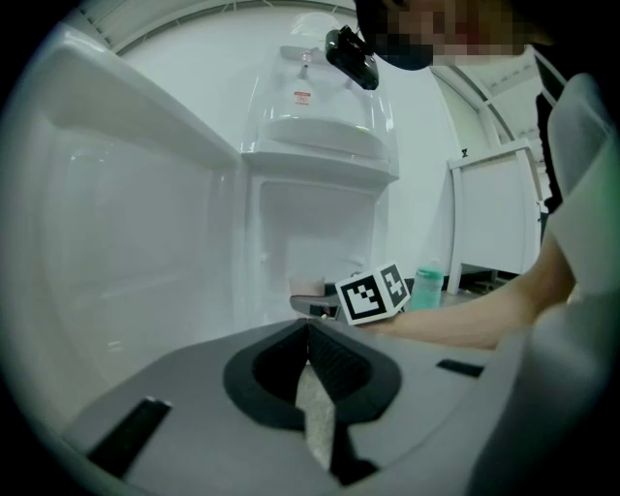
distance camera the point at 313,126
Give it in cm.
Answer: Around 18.9 cm.
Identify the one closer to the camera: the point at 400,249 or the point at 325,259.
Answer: It's the point at 325,259.
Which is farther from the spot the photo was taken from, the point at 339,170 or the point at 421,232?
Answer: The point at 421,232 is deeper.
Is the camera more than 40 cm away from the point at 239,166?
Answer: No.
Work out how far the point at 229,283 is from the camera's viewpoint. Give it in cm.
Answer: 21.9 cm or so.
